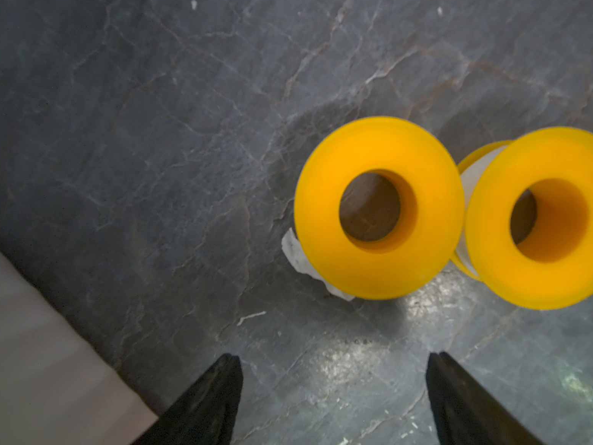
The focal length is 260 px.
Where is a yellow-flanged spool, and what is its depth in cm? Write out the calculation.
Position in the image: (546, 272)
Opposite edges: (539, 308), (551, 127)
Size in pixels = √((551 - 539)² + (308 - 127)²) = 181 px
Actual size ≈ 5.8 cm
Distance from the camera = focal length · actual size / size in pixels = 260 · 5.8 / 181 = 8.3 cm
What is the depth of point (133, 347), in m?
0.119
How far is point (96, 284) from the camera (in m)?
0.115
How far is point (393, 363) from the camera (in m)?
0.120
